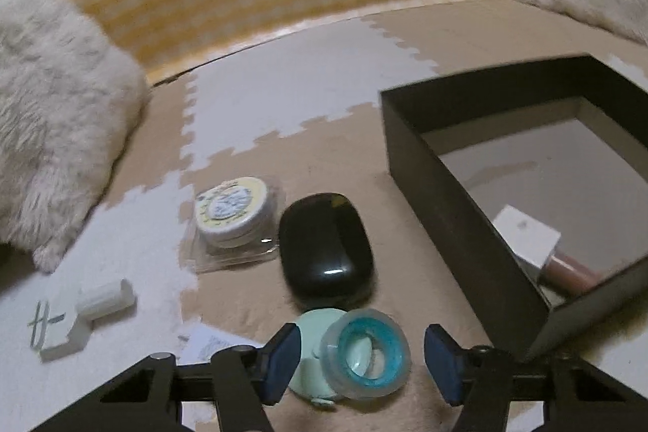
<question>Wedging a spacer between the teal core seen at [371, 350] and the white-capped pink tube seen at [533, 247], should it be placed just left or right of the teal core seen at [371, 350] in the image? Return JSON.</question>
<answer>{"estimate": "right"}</answer>
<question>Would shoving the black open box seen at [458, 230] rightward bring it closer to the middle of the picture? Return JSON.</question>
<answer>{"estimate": "no"}</answer>
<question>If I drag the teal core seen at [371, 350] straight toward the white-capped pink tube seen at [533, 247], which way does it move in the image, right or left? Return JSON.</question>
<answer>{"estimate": "right"}</answer>
